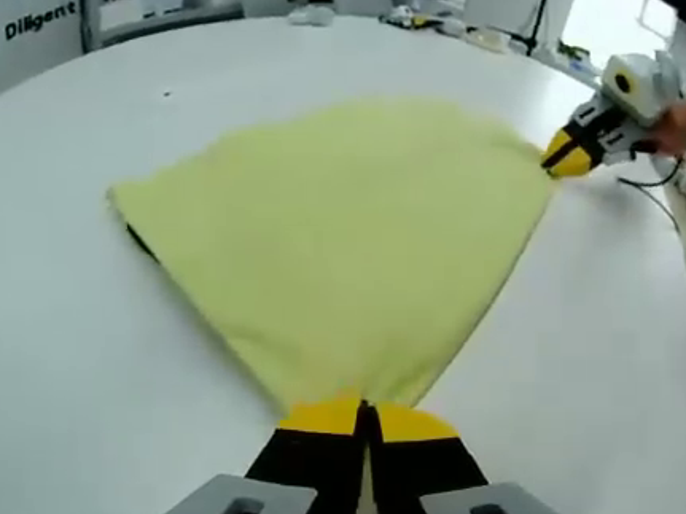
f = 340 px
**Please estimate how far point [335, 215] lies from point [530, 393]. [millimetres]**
146 millimetres

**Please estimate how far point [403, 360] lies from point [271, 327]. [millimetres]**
58 millimetres

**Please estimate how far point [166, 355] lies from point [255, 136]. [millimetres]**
193 millimetres

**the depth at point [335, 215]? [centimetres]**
19.9 centimetres

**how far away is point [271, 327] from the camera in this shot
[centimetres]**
14.0 centimetres

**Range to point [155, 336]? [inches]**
5.2 inches

